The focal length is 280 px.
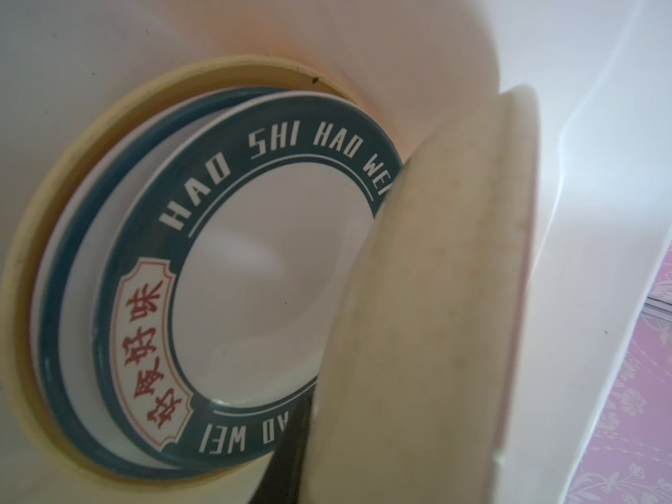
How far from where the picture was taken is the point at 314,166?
13.3cm

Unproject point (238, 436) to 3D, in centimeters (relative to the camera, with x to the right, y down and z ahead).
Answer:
(-4.9, 8.6, 14.3)

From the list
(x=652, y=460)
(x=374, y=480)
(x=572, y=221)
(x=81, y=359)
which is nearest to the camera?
(x=374, y=480)

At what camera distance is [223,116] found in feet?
0.307

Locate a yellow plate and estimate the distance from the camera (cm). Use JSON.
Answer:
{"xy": [20, 261], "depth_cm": 7.5}

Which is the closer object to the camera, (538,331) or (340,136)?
(340,136)

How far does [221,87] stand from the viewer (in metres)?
0.098

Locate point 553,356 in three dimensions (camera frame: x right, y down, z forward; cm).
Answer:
(12.5, 5.6, 16.3)

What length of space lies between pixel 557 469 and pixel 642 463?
744 mm

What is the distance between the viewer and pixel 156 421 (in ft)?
0.369

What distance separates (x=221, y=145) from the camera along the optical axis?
0.321 feet

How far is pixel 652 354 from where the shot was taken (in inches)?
25.11

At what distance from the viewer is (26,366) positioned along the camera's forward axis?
0.082 metres

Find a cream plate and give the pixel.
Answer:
(429,305)

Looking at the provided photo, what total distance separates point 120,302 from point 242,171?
0.193ft

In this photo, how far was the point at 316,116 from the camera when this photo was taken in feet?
0.387

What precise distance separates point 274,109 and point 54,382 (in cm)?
10.7

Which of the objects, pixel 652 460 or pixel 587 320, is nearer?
pixel 587 320

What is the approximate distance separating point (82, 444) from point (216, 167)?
0.097 meters
